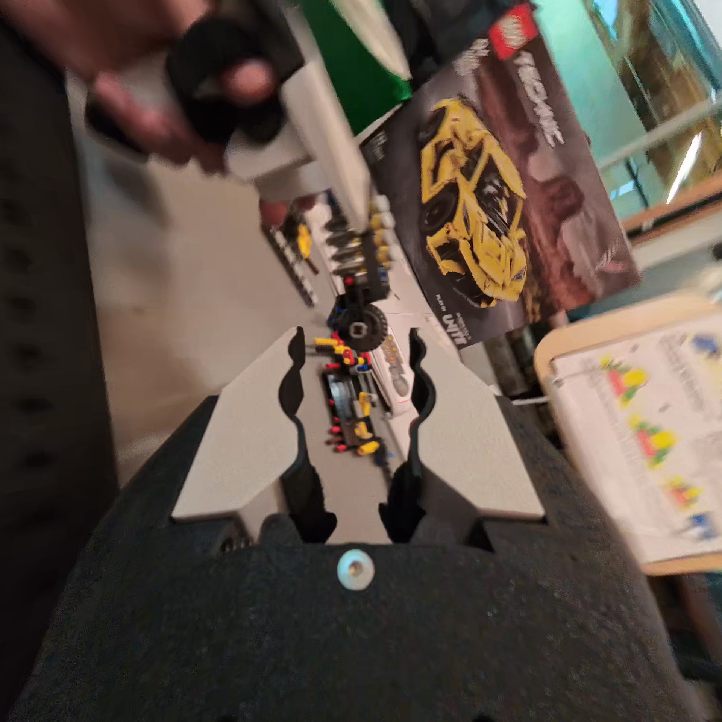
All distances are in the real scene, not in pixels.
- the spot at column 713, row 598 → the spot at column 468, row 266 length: 83 in
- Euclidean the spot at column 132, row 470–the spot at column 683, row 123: 178 in
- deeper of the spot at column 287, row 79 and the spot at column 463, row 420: the spot at column 287, row 79
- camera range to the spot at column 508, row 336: 149 in
